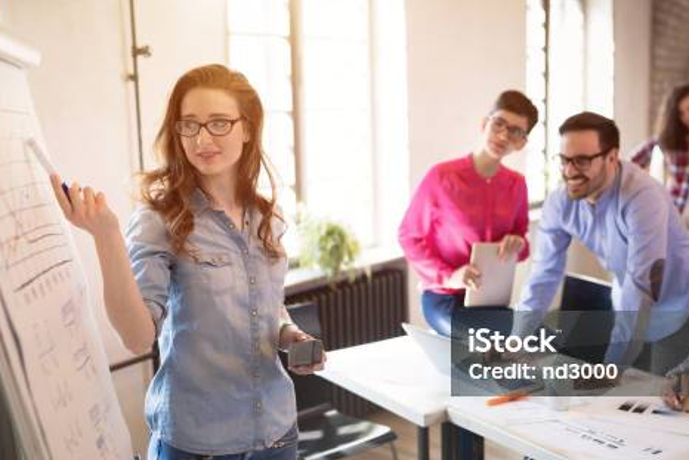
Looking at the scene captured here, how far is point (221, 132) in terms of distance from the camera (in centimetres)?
175

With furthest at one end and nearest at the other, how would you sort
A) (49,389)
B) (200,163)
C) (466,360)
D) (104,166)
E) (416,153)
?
1. (416,153)
2. (104,166)
3. (466,360)
4. (200,163)
5. (49,389)

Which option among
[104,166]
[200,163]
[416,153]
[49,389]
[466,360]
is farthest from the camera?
[416,153]

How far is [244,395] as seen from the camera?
1793 millimetres

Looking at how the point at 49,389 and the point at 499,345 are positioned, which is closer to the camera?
the point at 49,389

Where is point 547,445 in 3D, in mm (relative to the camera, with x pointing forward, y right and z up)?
(2095, 510, -541)

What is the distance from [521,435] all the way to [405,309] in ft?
8.10

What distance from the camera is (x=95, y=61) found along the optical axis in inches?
126

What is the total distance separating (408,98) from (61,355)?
3397 millimetres

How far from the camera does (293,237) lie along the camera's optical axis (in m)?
4.18

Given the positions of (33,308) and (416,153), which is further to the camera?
(416,153)

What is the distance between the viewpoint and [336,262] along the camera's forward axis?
4.04 meters

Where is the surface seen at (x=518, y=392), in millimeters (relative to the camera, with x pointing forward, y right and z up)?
(2445, 507, -475)

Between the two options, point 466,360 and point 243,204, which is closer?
point 243,204

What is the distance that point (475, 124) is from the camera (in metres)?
5.08

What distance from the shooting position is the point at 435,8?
4729 millimetres

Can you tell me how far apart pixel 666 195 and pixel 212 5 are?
81.0 inches

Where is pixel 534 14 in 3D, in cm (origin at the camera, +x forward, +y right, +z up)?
(603, 135, 154)

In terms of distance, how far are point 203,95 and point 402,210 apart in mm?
3008

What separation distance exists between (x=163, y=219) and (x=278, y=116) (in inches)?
104

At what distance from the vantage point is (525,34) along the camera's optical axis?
5.49 metres

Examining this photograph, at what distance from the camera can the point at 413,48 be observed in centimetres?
461

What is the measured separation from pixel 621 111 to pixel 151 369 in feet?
14.7
